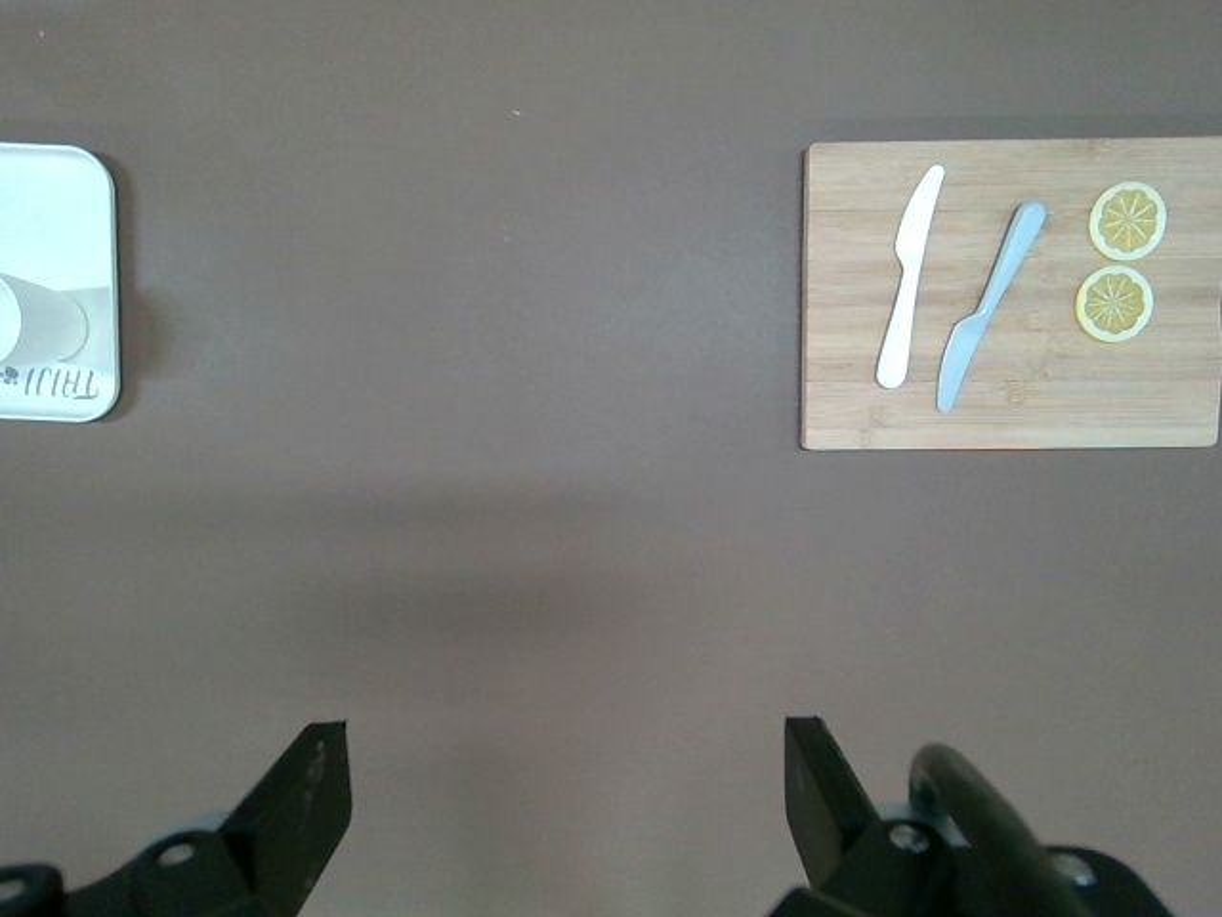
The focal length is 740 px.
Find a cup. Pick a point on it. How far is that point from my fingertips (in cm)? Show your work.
Where the fingertips would meet: at (566, 730), depth ≈ 16.4 cm
Cup: at (44, 325), depth ≈ 60.4 cm
Forward = object depth - fingertip depth = 60.4 - 16.4 = 44.0 cm
Right of the fingertips ≈ -46.0 cm
Down from the fingertips ≈ -17.2 cm
Total distance = sqrt(forward^2 + right^2 + down^2) = sqrt(44.0^2 + (-46.0)^2 + (-17.2)^2) = 65.9 cm
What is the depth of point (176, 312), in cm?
60.5
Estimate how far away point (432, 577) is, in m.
0.624
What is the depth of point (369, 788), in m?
0.644
